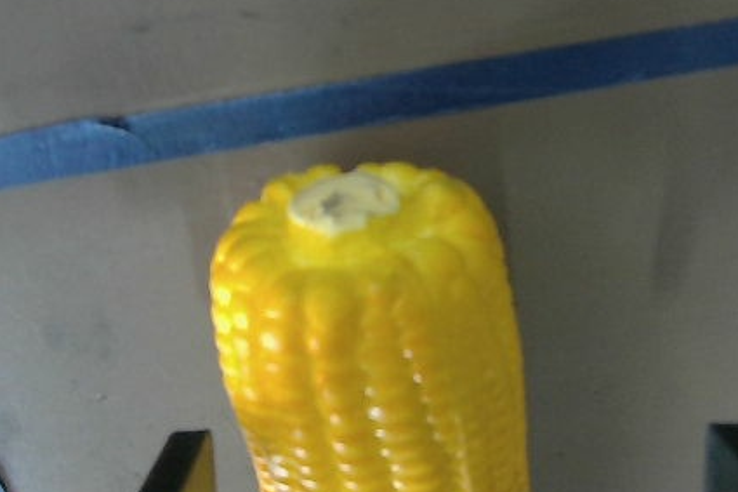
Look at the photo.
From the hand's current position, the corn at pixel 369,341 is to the left.
